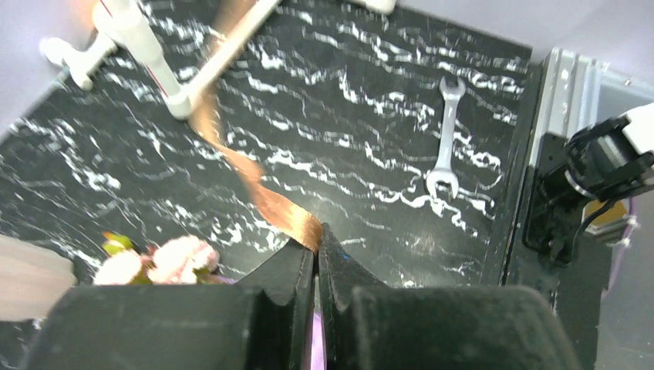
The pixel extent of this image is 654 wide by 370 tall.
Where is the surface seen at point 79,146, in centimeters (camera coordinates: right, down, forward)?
(-35.5, -6.1, 48.5)

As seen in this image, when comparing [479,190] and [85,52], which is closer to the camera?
[479,190]

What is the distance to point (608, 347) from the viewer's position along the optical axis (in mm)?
403

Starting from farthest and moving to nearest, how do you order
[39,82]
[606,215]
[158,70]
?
[39,82] > [606,215] > [158,70]

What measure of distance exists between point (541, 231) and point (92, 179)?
2.067 ft

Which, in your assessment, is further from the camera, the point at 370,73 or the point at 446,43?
the point at 446,43

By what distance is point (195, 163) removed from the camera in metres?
0.482

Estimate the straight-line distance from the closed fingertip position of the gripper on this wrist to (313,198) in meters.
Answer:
0.318

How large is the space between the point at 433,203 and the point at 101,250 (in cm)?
44.9

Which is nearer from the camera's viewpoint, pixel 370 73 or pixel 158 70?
pixel 158 70

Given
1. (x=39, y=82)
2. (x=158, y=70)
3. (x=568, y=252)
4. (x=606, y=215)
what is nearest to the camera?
(x=158, y=70)

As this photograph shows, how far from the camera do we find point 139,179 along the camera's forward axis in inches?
18.40

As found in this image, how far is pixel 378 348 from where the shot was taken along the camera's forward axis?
3.0 centimetres

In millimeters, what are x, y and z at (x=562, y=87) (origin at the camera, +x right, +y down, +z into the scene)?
(419, -175, 571)

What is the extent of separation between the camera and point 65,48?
0.523m

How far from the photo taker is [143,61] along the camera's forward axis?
1.286ft

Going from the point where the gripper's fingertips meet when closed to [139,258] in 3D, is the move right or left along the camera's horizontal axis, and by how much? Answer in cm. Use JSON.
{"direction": "left", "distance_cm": 19.9}

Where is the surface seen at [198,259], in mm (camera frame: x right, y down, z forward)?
(-137, 80, 373)

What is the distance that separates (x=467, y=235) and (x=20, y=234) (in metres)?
0.593

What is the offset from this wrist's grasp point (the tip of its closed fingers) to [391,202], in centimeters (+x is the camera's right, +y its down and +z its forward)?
(10.2, 0.2, 32.1)

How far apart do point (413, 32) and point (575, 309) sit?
50.5cm

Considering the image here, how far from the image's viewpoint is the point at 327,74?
56.0cm

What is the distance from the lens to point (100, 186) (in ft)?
1.513

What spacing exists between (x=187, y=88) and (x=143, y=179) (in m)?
0.150

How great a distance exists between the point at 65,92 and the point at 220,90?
0.806 ft

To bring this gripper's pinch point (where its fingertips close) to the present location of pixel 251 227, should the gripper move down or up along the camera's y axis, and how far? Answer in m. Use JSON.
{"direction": "down", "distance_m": 0.034}

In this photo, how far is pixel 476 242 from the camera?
1.483 feet
